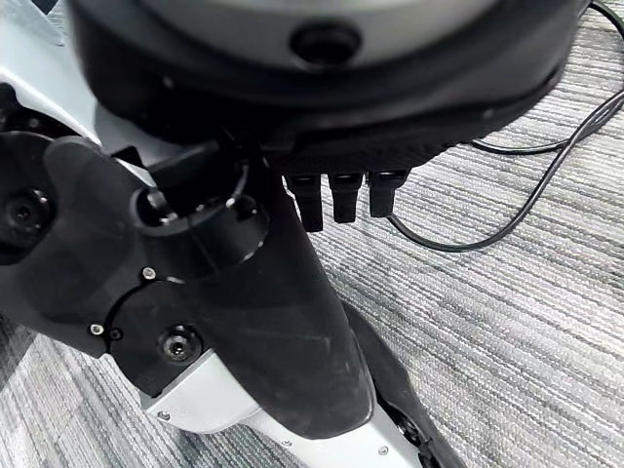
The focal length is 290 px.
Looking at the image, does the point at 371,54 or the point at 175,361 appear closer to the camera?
the point at 371,54

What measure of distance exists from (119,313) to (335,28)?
10.3 cm

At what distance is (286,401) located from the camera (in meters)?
0.09

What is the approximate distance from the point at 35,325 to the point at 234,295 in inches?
3.02

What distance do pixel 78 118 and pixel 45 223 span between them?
0.03m

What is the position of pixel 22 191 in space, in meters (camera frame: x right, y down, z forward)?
(-0.081, -0.014, 0.083)

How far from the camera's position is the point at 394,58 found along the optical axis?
0.145ft

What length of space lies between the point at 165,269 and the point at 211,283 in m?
0.01

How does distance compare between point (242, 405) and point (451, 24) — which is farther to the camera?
point (242, 405)

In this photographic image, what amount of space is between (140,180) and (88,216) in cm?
2.1

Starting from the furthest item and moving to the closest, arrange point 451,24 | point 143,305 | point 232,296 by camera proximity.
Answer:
point 143,305, point 232,296, point 451,24

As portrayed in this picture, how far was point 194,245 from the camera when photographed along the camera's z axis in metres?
0.06

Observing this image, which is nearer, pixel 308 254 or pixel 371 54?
pixel 371 54

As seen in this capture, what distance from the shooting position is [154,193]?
0.216 feet

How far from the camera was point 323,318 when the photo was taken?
0.09 m

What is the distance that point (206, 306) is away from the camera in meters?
0.07

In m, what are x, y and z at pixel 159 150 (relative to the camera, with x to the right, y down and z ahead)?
(-0.030, -0.019, 0.060)

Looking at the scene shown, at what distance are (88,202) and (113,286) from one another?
28 millimetres

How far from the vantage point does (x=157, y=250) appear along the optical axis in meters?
0.06

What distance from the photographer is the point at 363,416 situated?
0.11 m

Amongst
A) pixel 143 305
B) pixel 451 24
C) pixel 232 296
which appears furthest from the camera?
pixel 143 305

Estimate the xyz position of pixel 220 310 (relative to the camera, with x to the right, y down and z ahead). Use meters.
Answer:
(-0.022, 0.017, 0.073)

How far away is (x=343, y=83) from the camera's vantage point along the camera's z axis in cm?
4.7
